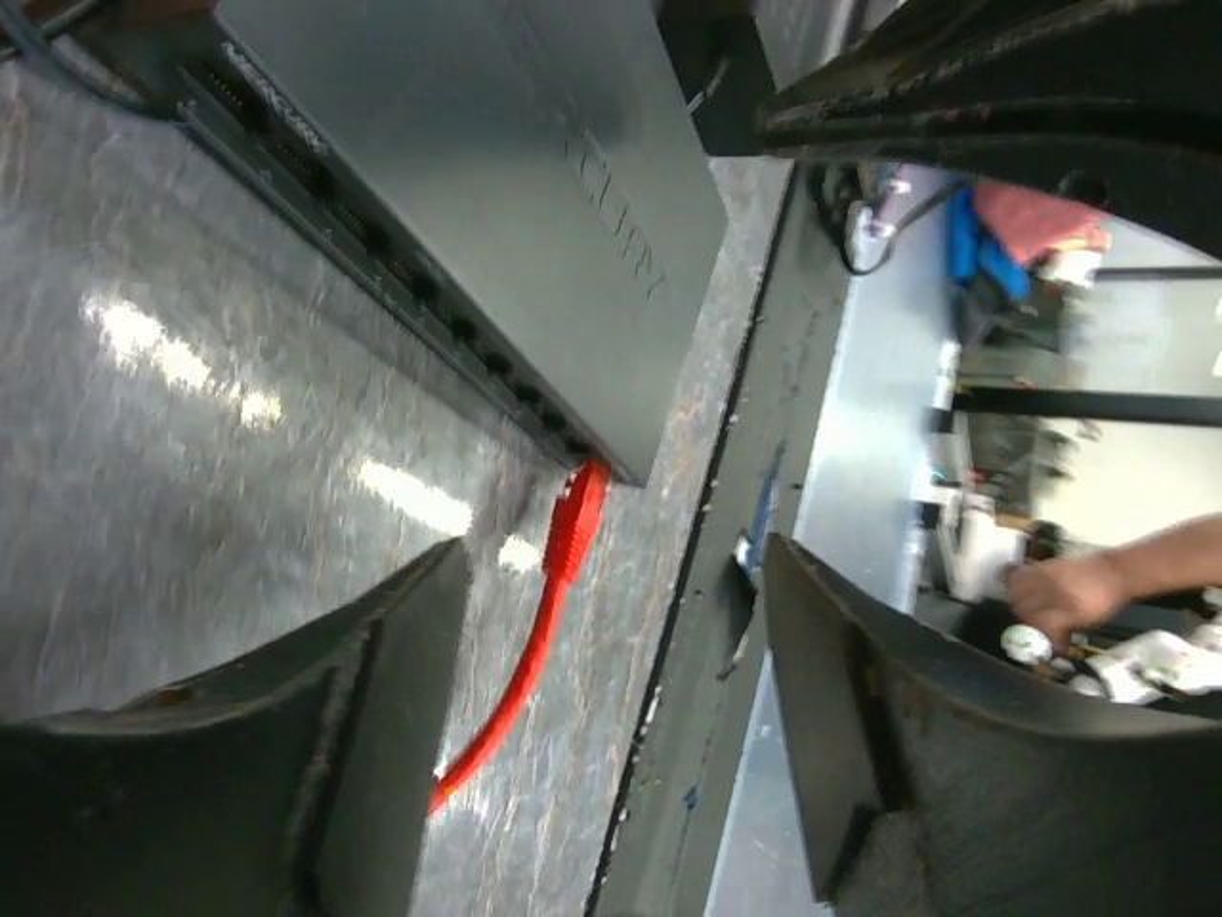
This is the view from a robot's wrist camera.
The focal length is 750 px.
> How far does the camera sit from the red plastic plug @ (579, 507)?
20.6 cm
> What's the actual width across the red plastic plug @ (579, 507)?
1.3 cm
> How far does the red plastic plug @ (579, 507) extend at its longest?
3.3 cm
